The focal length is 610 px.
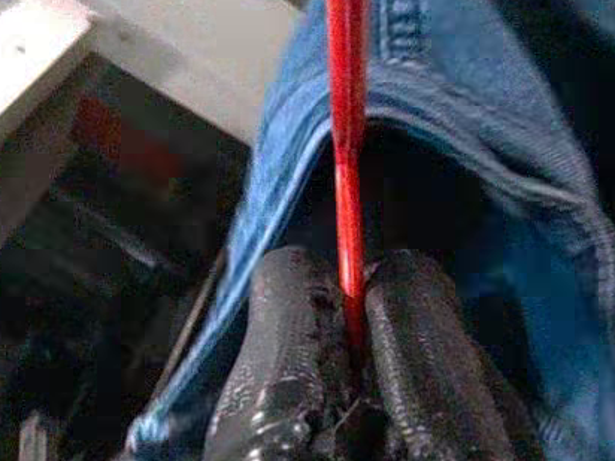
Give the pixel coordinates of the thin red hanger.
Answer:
(347, 76)

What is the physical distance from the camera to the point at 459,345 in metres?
0.069

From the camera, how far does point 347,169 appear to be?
0.087 metres

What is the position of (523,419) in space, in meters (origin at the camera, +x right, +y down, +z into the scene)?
(0.023, 0.020, 0.063)

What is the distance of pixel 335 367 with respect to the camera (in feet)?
0.220

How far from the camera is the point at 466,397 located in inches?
2.45

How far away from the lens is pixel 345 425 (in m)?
0.061

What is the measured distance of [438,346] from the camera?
6.8 centimetres

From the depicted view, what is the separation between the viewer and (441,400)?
6.1cm

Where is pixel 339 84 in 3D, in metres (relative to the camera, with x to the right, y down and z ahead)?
(0.004, -0.019, 0.079)

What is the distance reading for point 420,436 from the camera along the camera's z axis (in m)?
0.059
